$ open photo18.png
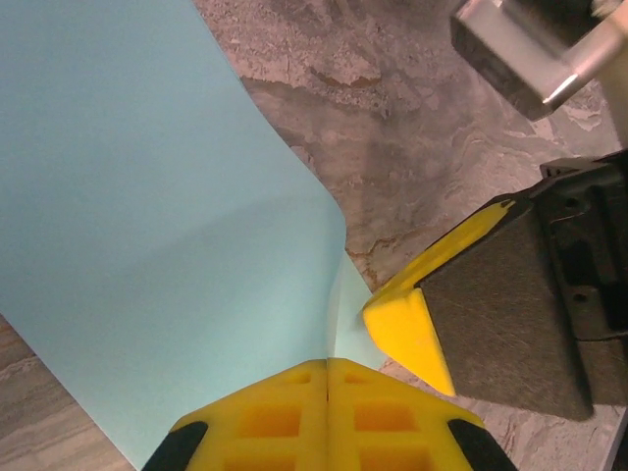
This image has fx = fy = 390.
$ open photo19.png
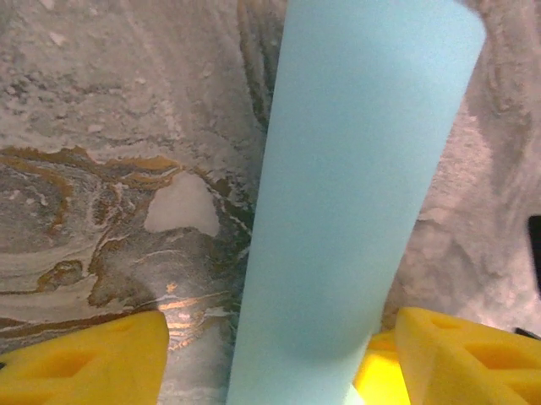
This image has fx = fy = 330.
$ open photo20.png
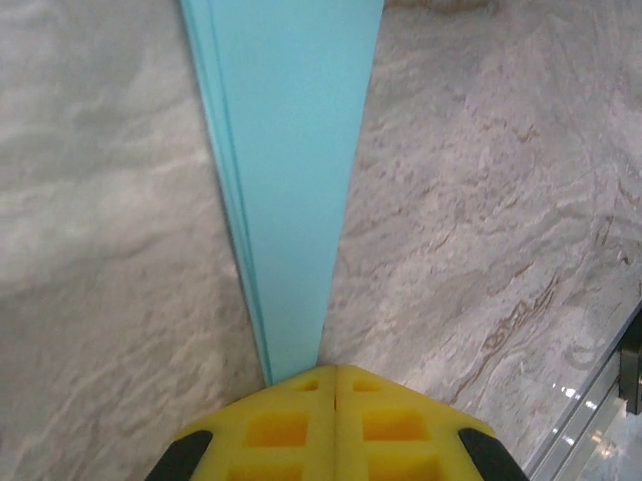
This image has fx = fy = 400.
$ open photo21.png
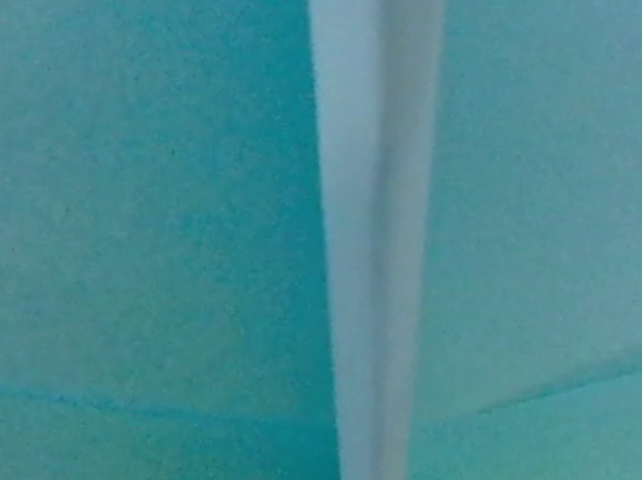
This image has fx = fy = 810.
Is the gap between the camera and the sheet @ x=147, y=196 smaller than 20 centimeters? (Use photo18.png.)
yes

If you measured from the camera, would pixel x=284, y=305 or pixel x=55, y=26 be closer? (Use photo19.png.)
That's pixel x=55, y=26.

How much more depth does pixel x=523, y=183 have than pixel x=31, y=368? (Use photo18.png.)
About 14.0 centimeters.

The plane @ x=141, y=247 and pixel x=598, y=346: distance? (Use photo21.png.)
It comes to 3.4 centimeters.

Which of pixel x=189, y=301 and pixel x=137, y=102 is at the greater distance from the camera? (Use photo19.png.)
Pixel x=189, y=301 is deeper.

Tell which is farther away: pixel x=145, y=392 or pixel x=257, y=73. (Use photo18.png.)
Pixel x=257, y=73 is the farther one.

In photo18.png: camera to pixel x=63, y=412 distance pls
10.0 centimeters.

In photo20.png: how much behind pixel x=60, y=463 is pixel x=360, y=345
It's 3.6 centimeters deeper.

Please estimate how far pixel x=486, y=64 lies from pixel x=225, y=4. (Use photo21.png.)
Close to 2.1 centimeters.

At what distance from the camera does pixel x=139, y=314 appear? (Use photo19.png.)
That's 8.6 centimeters.

